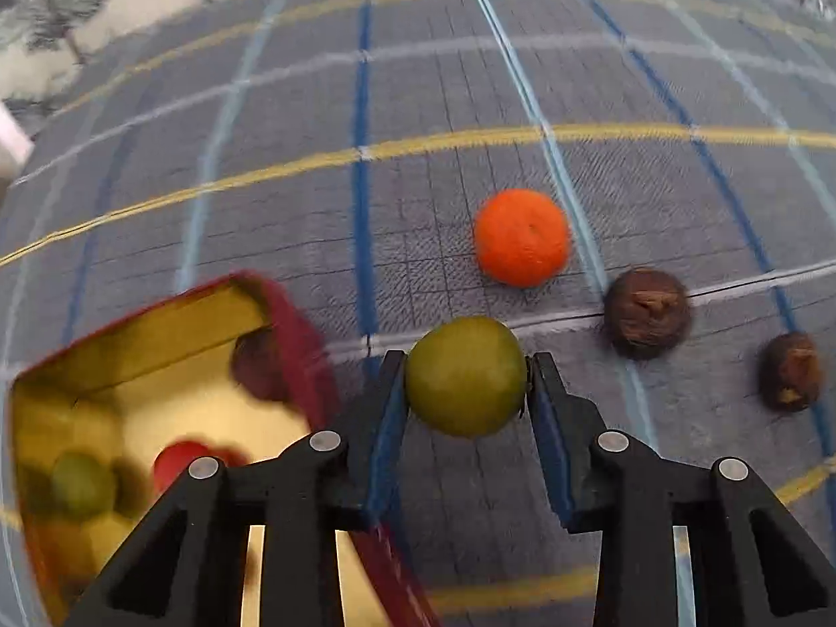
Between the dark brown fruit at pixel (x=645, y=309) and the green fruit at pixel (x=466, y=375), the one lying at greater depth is the dark brown fruit.
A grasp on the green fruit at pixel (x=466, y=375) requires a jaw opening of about 0.03 m.
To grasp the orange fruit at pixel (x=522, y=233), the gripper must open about 0.04 m.
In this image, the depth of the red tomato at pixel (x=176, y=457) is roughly 0.11 m.
